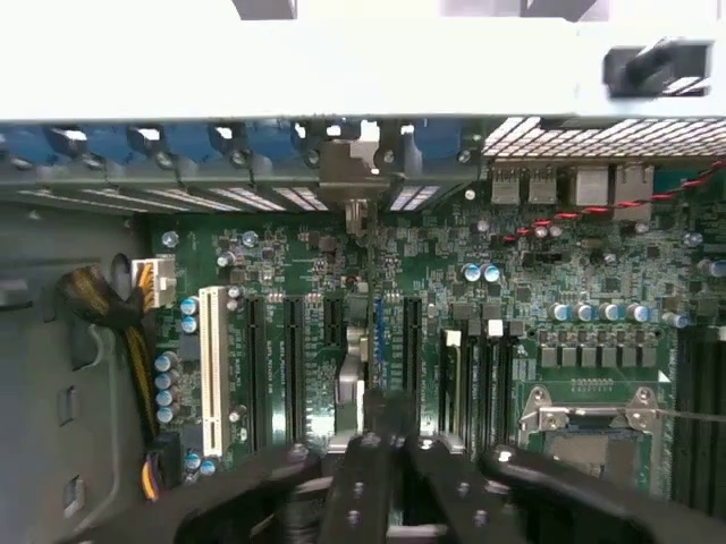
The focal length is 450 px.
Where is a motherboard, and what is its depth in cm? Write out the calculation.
Pixel: (528, 322)
Edges: (157, 331), (678, 339)
Size in pixels = √((678 − 157)² + (339 − 331)²) = 521 px
Actual size ≈ 27.3 cm
Distance from the camera = focal length × actual size / size in pixels = 450 × 27.3 / 521 = 23.6 cm
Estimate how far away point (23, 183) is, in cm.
12.4
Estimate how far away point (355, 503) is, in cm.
7.9
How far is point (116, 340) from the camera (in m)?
0.204
